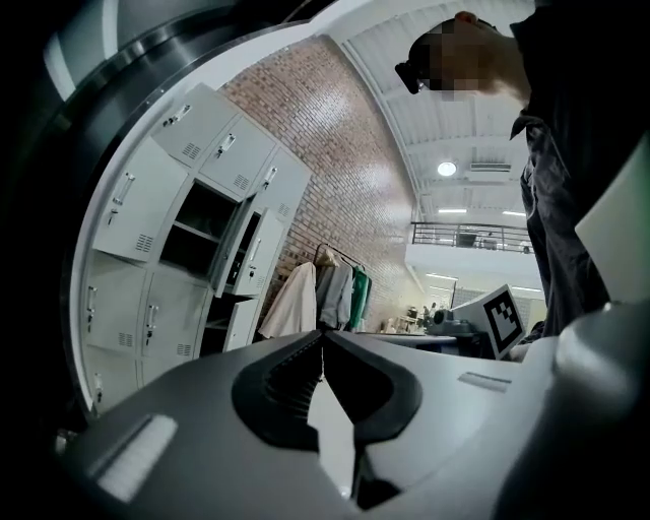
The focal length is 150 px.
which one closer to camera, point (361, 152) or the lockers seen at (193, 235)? The lockers seen at (193, 235).
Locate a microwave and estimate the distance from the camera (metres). Microwave not found.
